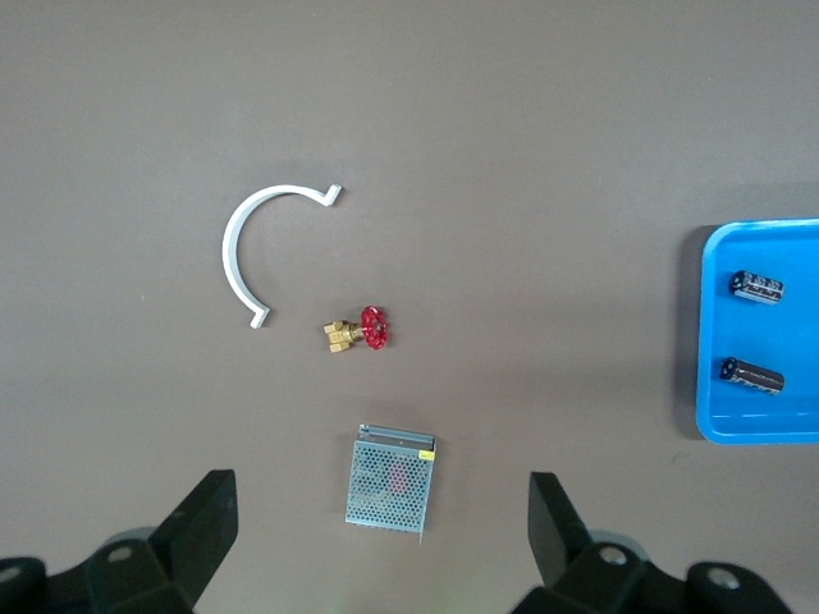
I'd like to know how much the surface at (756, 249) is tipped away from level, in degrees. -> about 4 deg
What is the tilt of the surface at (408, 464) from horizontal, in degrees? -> about 2 deg
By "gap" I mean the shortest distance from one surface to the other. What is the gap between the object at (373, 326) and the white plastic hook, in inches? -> about 3 inches
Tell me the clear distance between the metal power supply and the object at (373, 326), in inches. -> about 4 inches
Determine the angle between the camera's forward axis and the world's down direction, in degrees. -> about 8 deg
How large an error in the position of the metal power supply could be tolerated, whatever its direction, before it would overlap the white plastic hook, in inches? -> about 7 inches
